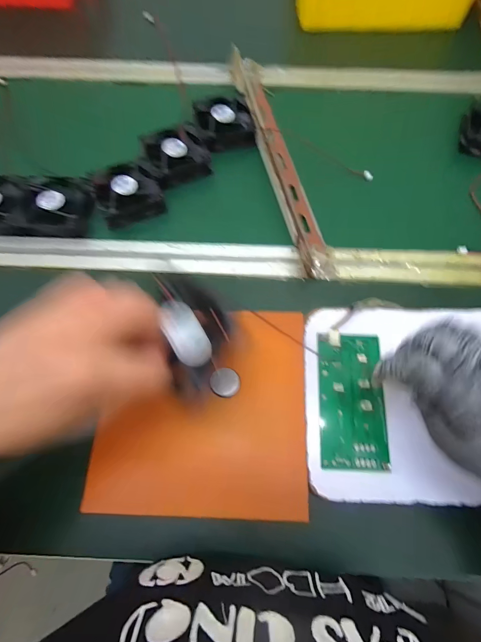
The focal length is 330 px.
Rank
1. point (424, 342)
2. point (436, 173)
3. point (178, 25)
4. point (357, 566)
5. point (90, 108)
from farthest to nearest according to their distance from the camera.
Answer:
point (178, 25), point (90, 108), point (436, 173), point (357, 566), point (424, 342)

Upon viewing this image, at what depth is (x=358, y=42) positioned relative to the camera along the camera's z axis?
606 mm

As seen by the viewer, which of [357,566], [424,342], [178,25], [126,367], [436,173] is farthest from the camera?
[178,25]

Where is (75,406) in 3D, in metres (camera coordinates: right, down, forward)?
(-0.090, 0.047, 0.179)

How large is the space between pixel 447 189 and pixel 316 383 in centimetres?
36.6

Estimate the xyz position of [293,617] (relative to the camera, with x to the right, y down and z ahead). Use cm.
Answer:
(3.4, 19.3, 20.3)

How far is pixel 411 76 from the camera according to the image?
1.782ft

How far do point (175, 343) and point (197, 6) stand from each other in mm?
761

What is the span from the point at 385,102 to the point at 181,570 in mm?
636

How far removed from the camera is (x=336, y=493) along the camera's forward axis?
0.291 m

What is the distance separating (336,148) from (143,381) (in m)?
0.479

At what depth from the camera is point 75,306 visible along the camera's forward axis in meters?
0.197

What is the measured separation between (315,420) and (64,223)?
382 mm

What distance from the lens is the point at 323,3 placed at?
0.551 m

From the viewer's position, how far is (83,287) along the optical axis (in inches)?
8.13

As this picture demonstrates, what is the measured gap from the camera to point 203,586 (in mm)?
218

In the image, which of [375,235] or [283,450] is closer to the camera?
[283,450]

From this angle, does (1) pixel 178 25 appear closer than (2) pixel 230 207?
No

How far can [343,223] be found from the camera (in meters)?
0.541

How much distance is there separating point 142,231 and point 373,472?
1.352 ft

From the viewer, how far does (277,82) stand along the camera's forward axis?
532 millimetres

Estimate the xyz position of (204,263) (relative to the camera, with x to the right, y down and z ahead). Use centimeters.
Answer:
(-4.3, -6.9, 40.3)

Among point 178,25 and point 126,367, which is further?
point 178,25
